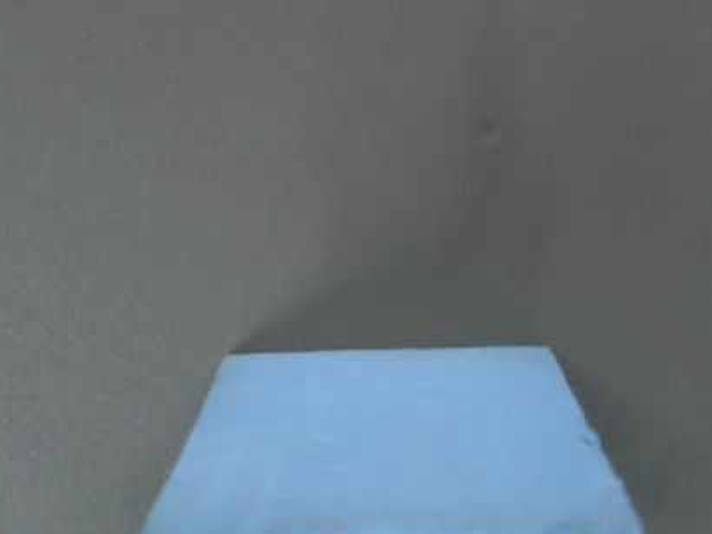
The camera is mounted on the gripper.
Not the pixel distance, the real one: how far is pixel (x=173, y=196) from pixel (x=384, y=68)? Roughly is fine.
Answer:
about 46 millimetres
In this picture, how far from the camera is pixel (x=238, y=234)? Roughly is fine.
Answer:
about 154 millimetres
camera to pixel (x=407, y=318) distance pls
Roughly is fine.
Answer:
about 158 millimetres
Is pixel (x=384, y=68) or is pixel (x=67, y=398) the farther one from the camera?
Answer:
pixel (x=67, y=398)
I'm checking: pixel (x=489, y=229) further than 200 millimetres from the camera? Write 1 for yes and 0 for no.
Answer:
0
